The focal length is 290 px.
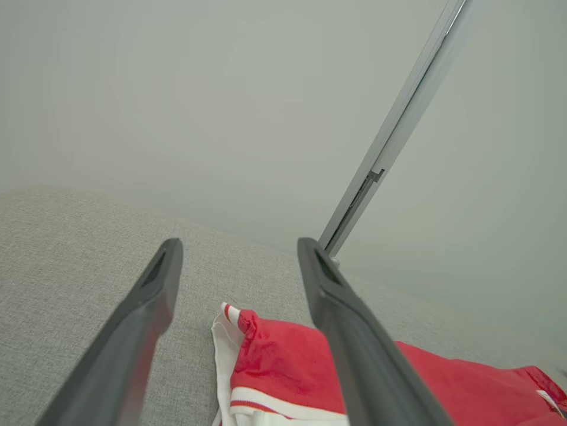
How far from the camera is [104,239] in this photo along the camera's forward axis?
28.7cm

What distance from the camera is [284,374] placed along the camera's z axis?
0.194m

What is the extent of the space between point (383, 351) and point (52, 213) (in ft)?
1.201

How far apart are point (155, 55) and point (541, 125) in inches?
33.68

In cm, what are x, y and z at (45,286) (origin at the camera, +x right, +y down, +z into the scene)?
(-19.0, 5.9, 20.4)

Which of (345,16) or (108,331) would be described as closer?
(108,331)

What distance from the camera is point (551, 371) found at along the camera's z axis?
44.8 centimetres

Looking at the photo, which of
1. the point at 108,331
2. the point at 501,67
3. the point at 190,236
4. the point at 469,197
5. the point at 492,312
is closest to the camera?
the point at 108,331

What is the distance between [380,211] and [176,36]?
603 millimetres

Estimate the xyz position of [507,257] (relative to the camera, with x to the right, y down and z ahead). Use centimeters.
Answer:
(59.8, 12.1, 82.7)

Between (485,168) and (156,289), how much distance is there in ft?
2.742

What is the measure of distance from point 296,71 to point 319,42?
0.219 feet

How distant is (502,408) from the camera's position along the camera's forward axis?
0.263 m

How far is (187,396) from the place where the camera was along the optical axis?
0.581 ft

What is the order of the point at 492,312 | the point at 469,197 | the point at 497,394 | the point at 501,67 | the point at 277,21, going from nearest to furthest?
the point at 497,394 < the point at 277,21 < the point at 501,67 < the point at 469,197 < the point at 492,312

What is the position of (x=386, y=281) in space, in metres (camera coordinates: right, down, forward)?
(0.285, 0.193, 0.832)

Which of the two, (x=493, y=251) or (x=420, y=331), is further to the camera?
(x=493, y=251)

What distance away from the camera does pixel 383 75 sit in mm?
635

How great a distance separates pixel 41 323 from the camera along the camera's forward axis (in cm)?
17.5

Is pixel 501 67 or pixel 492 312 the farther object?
pixel 492 312

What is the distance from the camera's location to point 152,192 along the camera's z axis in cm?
68.0

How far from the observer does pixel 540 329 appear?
94.0cm

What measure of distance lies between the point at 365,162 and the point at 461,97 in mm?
233
